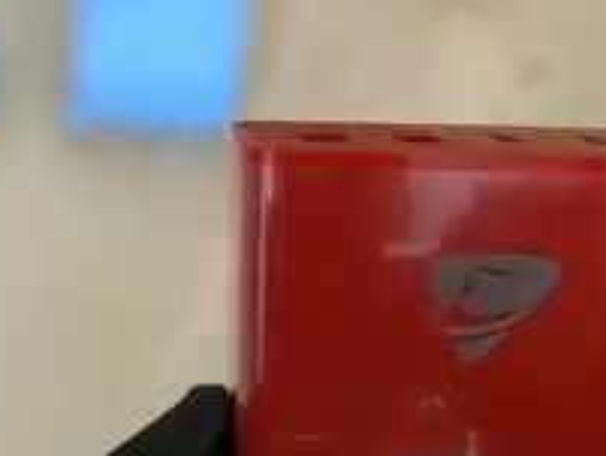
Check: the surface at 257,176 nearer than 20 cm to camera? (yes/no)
Yes
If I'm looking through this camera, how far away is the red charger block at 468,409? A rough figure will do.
9 cm
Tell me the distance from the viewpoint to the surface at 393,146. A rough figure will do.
9 cm
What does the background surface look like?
It is a plain, blurry beige surface with a few faint marks.
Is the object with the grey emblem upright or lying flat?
It looks upright, with its front face towards the camera.
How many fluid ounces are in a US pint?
16 US fluid ounces
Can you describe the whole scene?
A glossy red object with a grey shield-like emblem on its front and small openings along its top fills much of the right side. Behind it is a blurry beige surface with a bright blue rectangular patch near the top left. Part of something black shows at the bottom edge.
